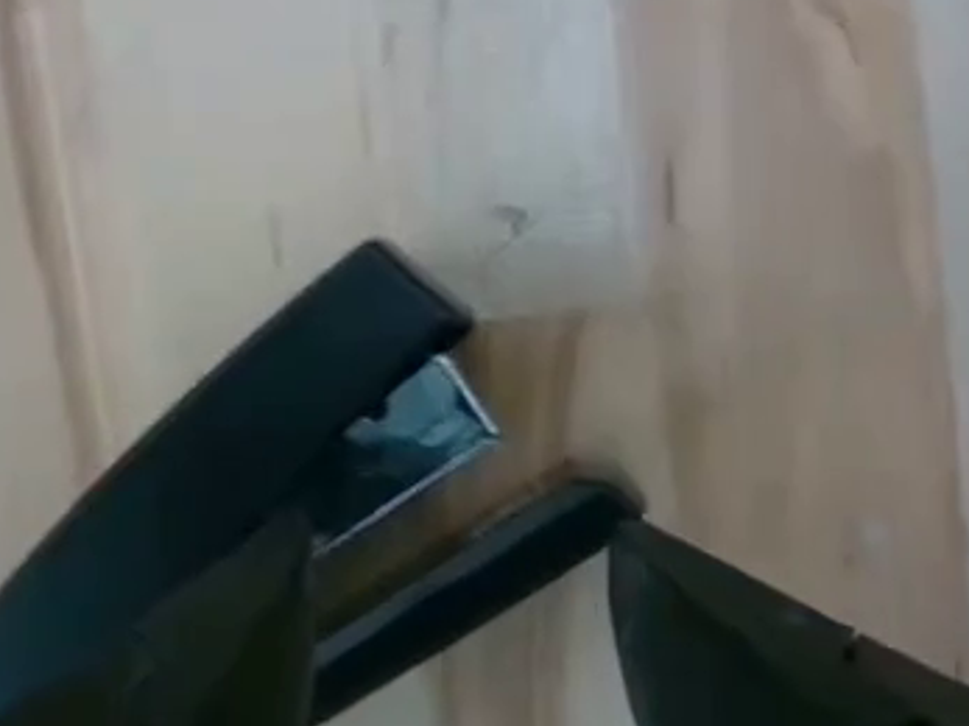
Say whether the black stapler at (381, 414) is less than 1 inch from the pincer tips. Nope.
